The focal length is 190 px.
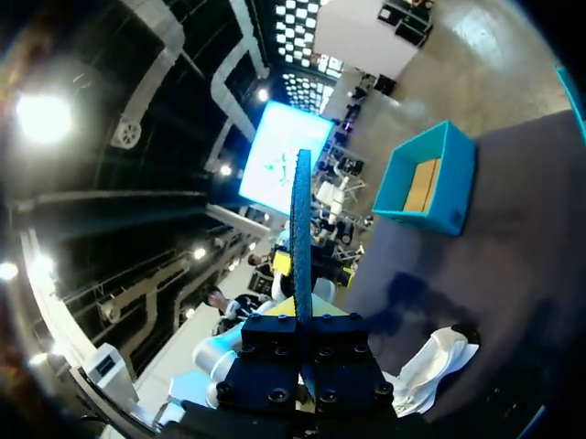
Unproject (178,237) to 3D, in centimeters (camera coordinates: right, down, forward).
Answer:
(-414.1, 40.4, 527.3)

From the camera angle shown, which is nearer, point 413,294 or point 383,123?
point 413,294

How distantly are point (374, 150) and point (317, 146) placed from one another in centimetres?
315.9

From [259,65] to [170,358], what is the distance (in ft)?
27.728

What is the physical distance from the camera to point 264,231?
20.738 feet

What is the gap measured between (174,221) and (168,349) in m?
3.816

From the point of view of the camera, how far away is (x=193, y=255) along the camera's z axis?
6031mm

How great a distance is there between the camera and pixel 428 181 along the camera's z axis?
24.04 inches

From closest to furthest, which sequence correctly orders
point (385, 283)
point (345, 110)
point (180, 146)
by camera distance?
1. point (385, 283)
2. point (180, 146)
3. point (345, 110)

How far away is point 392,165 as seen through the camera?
0.727m

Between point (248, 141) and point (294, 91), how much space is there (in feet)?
8.911

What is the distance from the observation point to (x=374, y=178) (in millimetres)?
3556

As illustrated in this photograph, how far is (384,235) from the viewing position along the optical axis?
860 mm

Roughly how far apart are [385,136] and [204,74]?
4.697m

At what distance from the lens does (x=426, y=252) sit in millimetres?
522

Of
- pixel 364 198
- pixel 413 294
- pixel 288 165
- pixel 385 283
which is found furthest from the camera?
pixel 364 198

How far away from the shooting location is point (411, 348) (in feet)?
1.282

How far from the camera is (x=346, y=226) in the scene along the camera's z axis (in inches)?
143.93

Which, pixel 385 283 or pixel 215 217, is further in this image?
pixel 215 217

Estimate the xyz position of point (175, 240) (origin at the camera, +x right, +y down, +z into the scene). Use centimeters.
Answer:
(-419.8, 48.9, 518.4)

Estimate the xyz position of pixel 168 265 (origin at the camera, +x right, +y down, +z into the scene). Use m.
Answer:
(-4.319, 1.281, 4.836)

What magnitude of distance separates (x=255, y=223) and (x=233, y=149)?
288.1 centimetres

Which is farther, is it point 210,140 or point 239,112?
point 239,112
